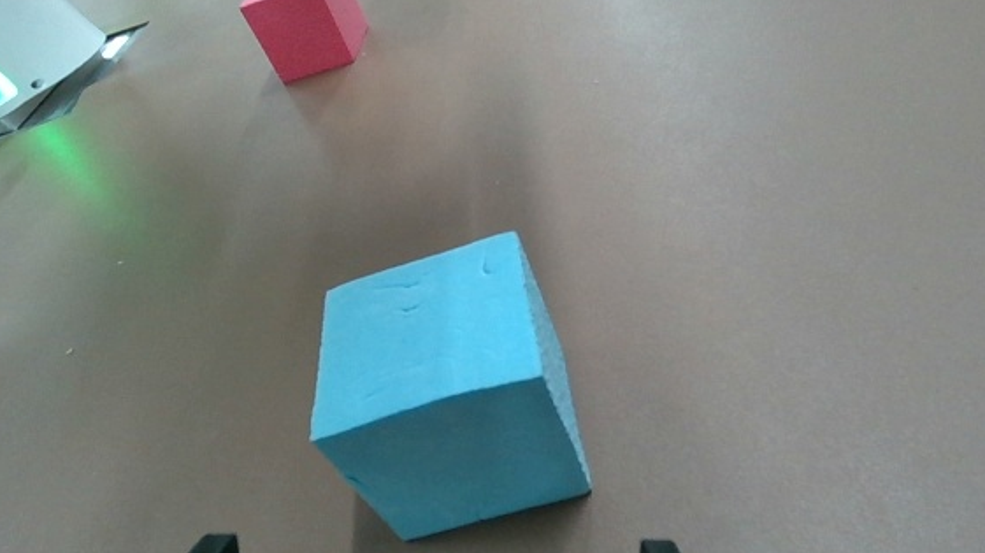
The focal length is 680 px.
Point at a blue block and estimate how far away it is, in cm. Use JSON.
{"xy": [448, 392], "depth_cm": 16.8}
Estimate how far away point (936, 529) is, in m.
0.167
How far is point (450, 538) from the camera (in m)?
0.207
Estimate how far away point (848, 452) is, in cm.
18.7
